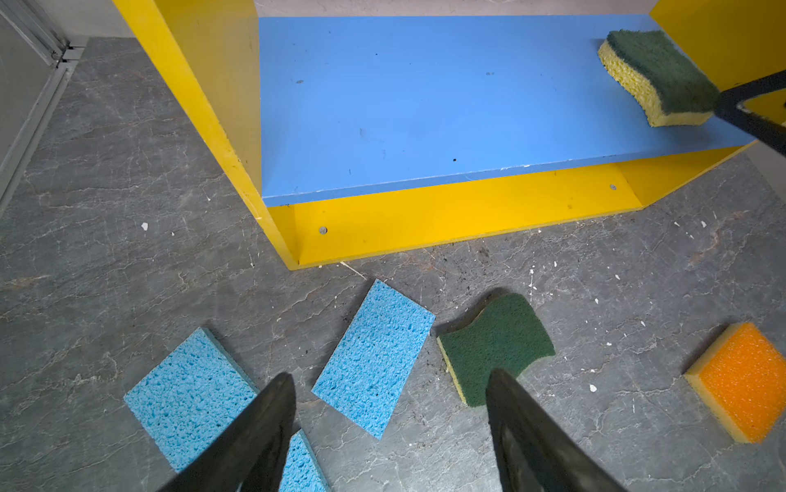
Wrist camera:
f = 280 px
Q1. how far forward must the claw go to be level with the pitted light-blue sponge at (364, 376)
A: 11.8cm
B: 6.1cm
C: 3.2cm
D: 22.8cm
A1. A: 11.8cm

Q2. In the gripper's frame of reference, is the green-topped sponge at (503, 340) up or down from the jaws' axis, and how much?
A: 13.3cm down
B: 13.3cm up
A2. A: 13.3cm down

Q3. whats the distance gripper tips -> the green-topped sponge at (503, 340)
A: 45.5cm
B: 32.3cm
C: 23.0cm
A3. C: 23.0cm

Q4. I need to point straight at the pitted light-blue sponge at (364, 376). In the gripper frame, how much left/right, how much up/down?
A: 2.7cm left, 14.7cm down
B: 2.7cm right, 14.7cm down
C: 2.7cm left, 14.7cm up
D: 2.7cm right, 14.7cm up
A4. A: 2.7cm left, 14.7cm down

